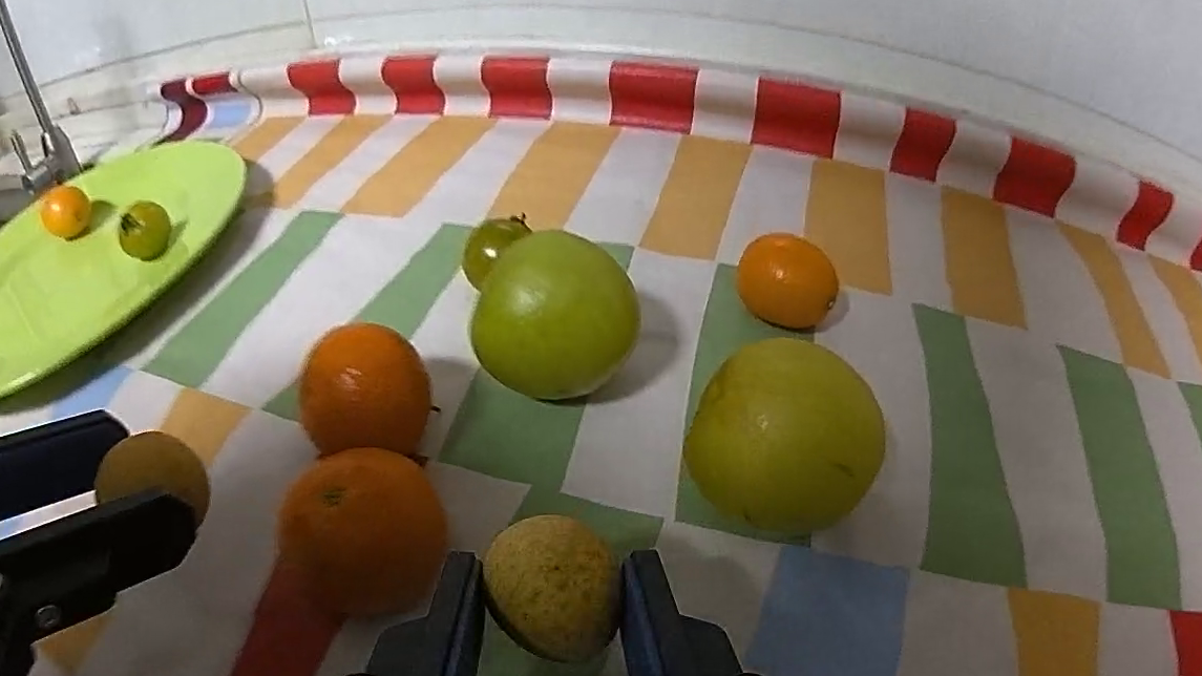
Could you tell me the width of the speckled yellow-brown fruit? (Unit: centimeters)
2.4 cm

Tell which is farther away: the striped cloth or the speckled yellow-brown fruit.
the striped cloth

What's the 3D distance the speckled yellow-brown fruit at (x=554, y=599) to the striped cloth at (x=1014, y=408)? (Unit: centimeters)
18.0 cm

